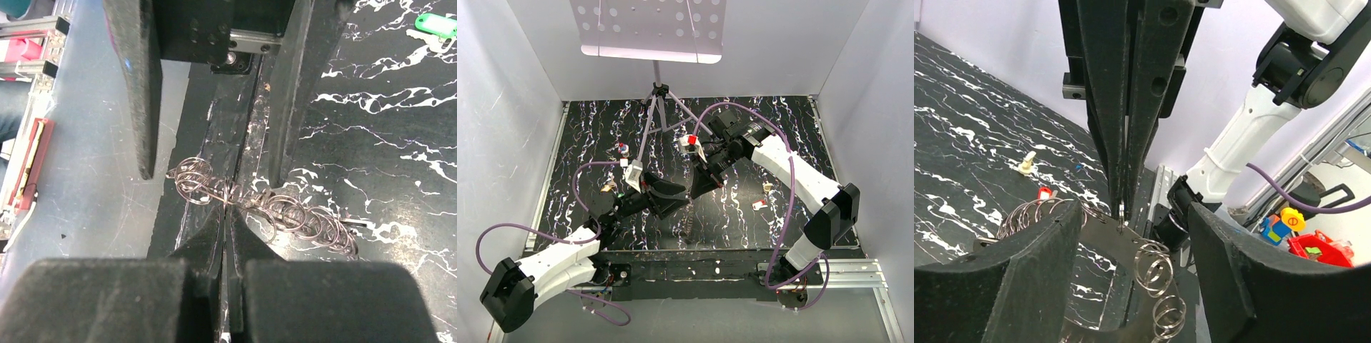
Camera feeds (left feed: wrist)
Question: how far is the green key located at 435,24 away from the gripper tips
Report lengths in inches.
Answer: 14.6 inches

